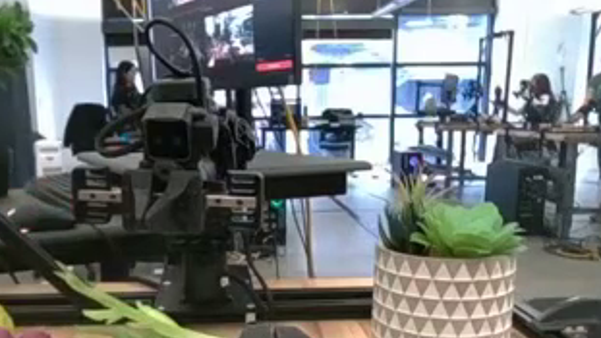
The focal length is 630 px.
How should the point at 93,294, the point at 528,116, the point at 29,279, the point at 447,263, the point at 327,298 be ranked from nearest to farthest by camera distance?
the point at 447,263 < the point at 93,294 < the point at 327,298 < the point at 29,279 < the point at 528,116

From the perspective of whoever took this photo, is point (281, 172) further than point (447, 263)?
Yes

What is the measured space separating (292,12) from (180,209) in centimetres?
65.4

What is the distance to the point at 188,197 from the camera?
558 millimetres

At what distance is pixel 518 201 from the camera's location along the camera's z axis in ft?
17.253

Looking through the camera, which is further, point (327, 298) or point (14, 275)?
point (14, 275)

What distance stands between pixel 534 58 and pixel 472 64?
53.8cm

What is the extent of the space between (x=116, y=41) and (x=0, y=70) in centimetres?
477.1

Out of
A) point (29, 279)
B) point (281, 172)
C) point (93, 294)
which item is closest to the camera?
point (93, 294)

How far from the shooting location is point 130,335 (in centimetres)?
64.2

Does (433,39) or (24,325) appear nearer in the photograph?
(24,325)

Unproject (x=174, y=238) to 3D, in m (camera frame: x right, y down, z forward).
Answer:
(-0.155, 0.085, 0.756)

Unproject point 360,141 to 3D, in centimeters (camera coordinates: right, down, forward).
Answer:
(52.4, -23.1, 593.0)

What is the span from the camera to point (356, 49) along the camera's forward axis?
5.981 meters

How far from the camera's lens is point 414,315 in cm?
58.4

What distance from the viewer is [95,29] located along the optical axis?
582.5 centimetres

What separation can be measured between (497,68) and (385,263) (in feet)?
19.211

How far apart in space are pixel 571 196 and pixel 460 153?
1.065 metres

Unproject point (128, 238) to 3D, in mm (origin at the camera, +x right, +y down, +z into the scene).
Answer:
(-284, 114, 1005)

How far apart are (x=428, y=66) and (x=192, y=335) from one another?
18.649ft

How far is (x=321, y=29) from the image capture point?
5956mm

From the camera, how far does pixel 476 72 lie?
6.103m

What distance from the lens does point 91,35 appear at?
19.090 ft
